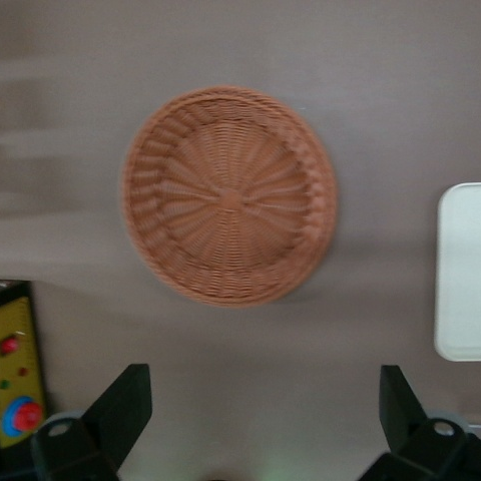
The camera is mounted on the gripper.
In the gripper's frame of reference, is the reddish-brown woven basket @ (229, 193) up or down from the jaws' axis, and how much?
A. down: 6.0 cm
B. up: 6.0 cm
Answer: B.
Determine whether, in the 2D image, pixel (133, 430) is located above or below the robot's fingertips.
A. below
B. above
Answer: A.
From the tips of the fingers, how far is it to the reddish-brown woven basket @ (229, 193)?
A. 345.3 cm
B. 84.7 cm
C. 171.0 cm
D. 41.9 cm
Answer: D.
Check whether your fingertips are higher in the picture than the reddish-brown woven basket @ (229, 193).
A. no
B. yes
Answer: A.
